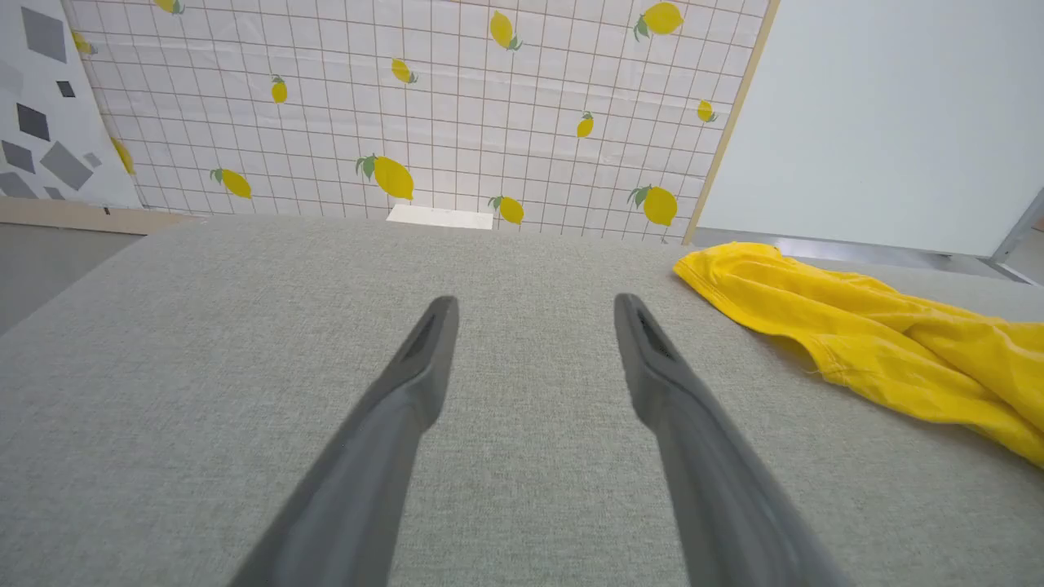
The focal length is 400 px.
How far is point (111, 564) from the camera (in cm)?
13.1
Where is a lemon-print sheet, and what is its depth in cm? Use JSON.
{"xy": [534, 111], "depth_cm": 76.4}
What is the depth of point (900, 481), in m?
0.189
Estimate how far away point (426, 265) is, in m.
0.309
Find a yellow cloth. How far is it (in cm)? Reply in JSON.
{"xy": [940, 361], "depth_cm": 23.8}
